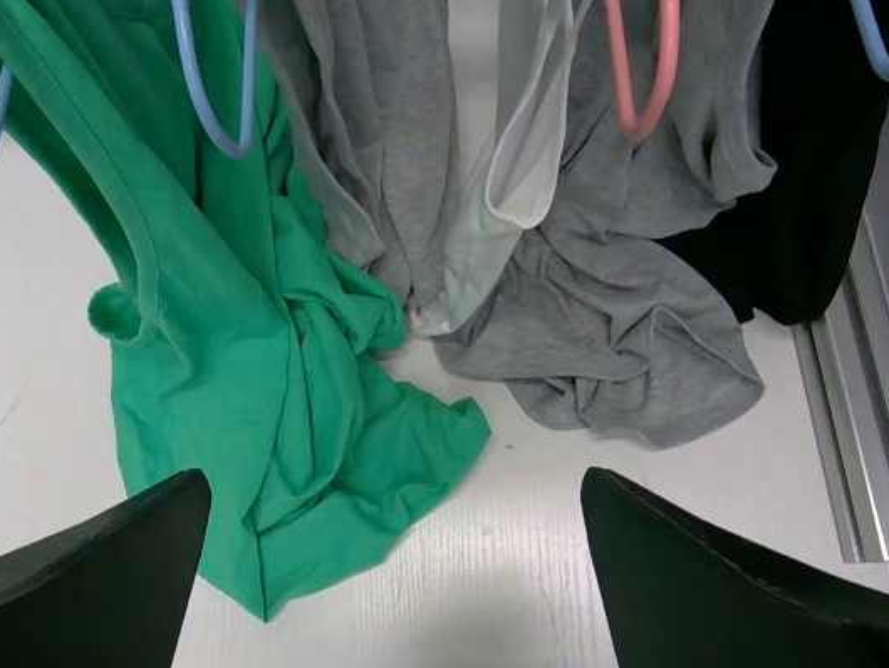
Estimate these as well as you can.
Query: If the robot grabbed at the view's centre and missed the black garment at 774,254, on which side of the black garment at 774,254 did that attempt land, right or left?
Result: Left
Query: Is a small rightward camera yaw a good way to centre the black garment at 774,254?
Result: Yes
